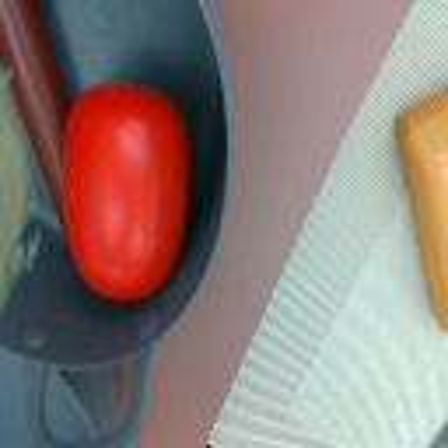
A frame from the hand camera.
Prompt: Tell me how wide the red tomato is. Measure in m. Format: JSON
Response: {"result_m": 0.045}

